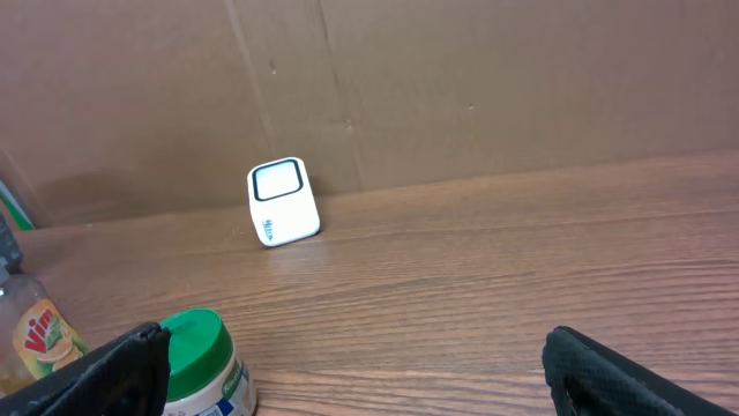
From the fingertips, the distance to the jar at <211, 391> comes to 21.3 cm.
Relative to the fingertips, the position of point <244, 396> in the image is lower.
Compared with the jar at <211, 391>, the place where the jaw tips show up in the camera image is higher.
